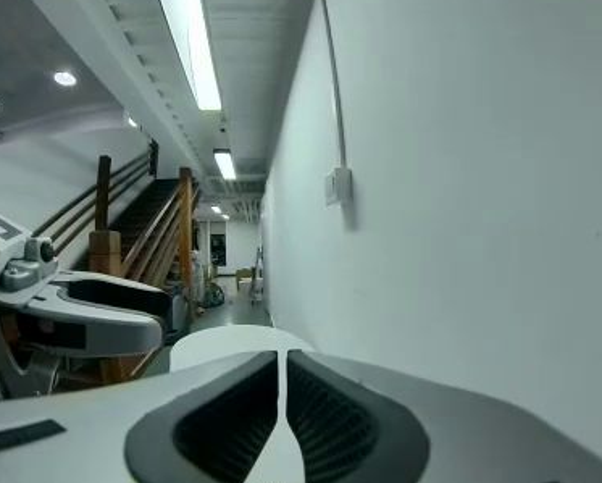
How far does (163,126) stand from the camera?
2.066 meters

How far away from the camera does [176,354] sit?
0.856 m

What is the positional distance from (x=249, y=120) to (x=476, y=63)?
2.730m

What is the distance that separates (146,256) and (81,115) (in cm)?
316.8

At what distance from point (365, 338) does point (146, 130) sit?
265.0 centimetres

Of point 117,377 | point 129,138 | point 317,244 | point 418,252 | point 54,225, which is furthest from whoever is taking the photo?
point 129,138

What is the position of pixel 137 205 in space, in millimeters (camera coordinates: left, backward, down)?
(3124, -4070, -677)

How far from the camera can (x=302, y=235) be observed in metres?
1.217

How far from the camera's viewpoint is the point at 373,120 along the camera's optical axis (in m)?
0.464

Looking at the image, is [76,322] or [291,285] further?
[291,285]

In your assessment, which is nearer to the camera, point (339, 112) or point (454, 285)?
point (454, 285)

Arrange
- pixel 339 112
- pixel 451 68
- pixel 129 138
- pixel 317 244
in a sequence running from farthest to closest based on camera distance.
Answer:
pixel 129 138 > pixel 317 244 > pixel 339 112 > pixel 451 68

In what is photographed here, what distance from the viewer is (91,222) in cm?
285.8

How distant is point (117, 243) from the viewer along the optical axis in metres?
1.372

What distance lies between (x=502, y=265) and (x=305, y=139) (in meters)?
1.011

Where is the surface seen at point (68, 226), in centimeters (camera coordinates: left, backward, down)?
(299.7, -236.9, -17.2)

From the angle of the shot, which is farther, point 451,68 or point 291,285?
point 291,285

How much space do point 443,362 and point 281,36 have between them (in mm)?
1924

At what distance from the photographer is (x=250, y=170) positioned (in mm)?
3806

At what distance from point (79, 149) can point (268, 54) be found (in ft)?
10.276

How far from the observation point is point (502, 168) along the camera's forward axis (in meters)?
0.204

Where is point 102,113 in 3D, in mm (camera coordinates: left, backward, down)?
(3521, -3244, -2295)

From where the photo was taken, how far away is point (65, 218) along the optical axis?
7.697 feet
